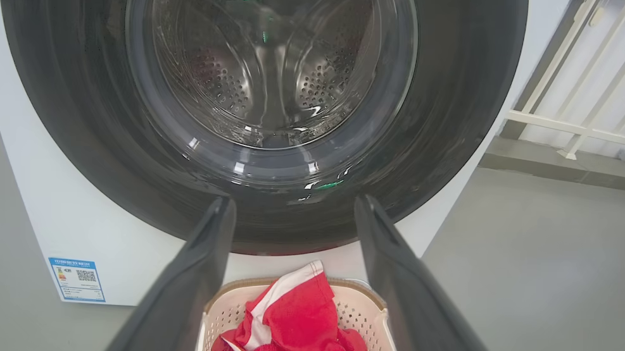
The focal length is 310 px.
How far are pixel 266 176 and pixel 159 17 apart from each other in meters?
0.226

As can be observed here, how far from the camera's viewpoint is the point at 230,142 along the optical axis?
0.411m

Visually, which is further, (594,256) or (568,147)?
(568,147)

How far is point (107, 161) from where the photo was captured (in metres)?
0.333

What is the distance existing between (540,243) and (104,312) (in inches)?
48.02

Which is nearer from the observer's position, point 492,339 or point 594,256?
point 492,339

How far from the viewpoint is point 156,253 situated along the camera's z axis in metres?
0.470

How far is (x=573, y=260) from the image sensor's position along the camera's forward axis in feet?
3.280

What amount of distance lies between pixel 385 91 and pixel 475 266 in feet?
2.366

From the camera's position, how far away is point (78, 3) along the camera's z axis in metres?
0.251

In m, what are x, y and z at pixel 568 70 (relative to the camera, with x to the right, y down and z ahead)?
(1.119, -0.458, 1.345)

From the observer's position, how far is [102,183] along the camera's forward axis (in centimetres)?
34.6

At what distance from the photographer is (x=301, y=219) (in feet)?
1.360

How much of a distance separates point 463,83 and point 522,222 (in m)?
1.013

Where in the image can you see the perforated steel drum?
(268, 80)

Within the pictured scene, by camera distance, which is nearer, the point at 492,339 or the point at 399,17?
the point at 399,17

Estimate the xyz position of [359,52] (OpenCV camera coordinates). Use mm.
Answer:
(55, -144, 355)

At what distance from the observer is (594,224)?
121.9 cm
